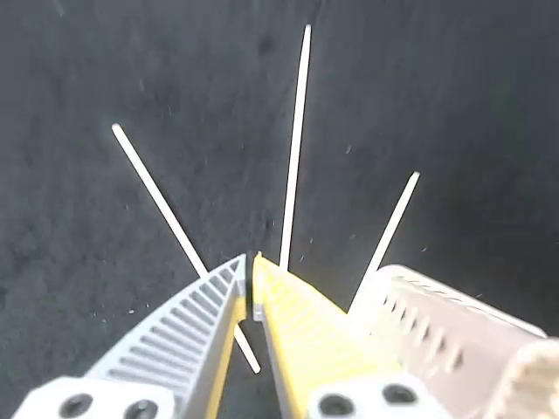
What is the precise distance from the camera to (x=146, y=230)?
0.28 m

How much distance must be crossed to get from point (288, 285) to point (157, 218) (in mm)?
181

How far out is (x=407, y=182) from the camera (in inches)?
11.36

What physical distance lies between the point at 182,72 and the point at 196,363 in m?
0.23

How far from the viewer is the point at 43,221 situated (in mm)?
278

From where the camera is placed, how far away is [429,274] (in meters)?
0.29

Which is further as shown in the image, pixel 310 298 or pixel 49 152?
pixel 49 152

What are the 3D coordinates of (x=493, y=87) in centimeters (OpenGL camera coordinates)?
(16.1, 8.4, -28.8)

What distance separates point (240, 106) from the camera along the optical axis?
0.28 meters

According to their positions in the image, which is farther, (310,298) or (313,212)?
(313,212)

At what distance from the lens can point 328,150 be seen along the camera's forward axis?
285 mm

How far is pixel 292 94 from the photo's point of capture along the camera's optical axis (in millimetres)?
283

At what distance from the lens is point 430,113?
287 millimetres

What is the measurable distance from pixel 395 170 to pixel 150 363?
0.24 m

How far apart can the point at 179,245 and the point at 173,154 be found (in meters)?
0.07

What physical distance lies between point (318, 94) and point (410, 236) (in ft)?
0.40

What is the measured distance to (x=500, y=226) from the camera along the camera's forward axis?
29.2 cm

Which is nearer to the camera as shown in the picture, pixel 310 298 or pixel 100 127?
pixel 310 298

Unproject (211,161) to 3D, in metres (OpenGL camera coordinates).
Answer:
(-0.041, 0.030, -0.282)

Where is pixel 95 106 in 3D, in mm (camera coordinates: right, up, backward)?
(-121, 68, -277)

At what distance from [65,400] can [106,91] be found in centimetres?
24.8
